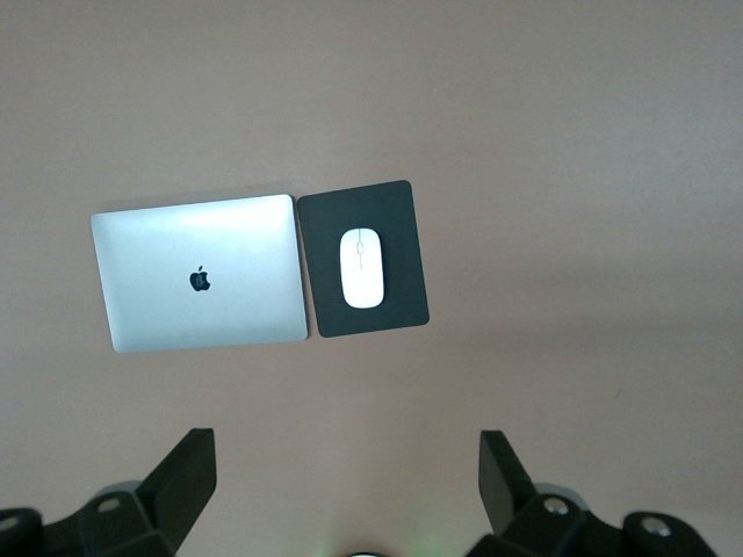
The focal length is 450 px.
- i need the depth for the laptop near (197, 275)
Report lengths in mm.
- 656 mm
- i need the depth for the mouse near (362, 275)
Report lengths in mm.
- 626 mm
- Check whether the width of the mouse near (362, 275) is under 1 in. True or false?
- false
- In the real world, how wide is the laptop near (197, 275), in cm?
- 20.9 cm
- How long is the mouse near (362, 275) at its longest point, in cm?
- 11.0 cm
